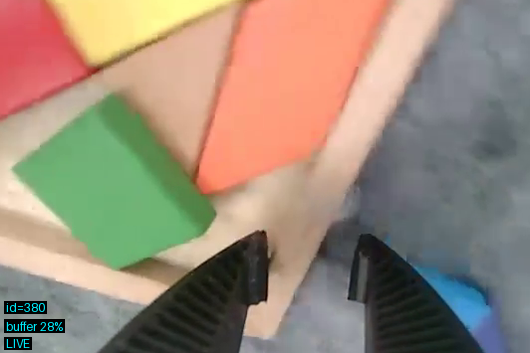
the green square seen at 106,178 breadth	3.2 centimeters
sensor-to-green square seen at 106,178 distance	10.7 centimeters
